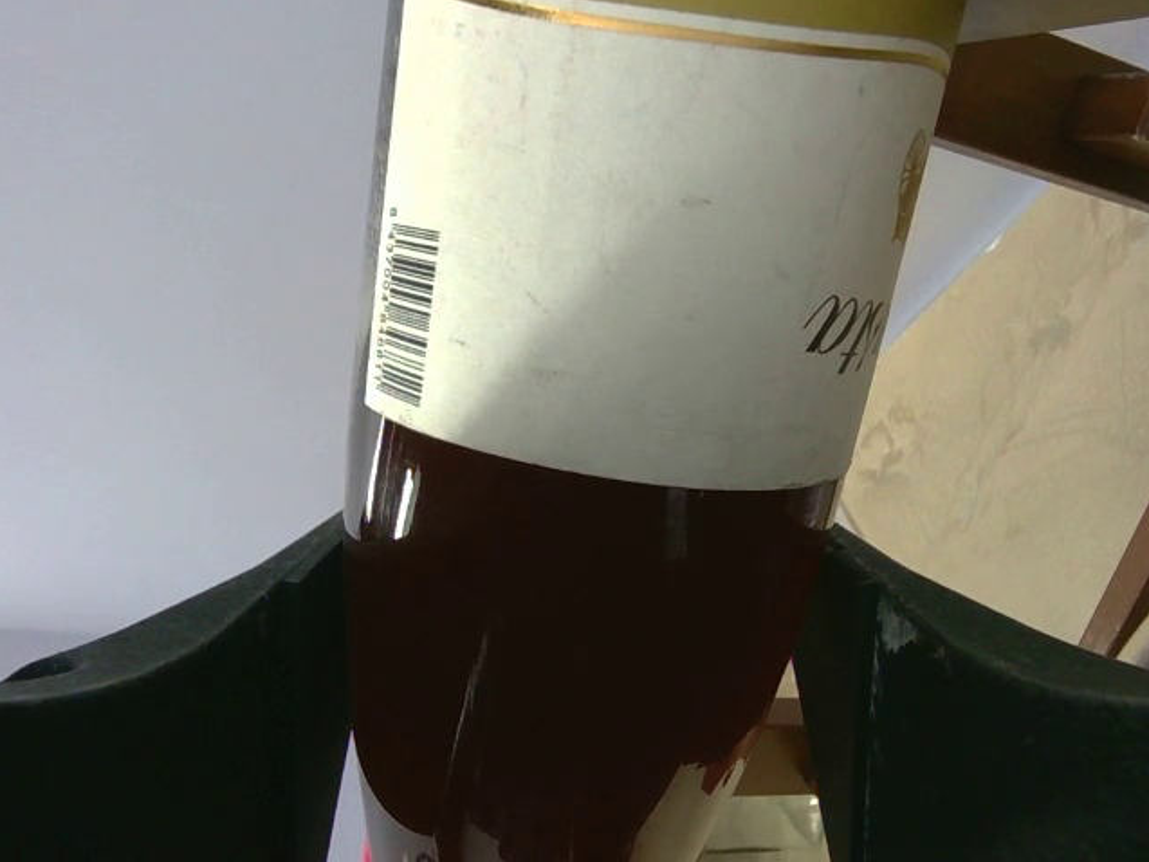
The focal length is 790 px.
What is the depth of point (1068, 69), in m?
0.208
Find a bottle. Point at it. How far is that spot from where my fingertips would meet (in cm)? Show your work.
Where the fingertips would meet: pixel (579, 522), depth ≈ 15.0 cm
Bottle: pixel (650, 150), depth ≈ 7.9 cm
Forward = object depth − fingertip depth = 7.9 − 15.0 = -7.1 cm
Right of the fingertips ≈ 0.8 cm
Down from the fingertips ≈ -4.5 cm
Distance = √(forward² + right² + down²) = √((-7.1)² + 0.8² + (-4.5)²) = 8.4 cm
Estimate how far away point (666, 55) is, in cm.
7.6
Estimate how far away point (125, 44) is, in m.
0.293
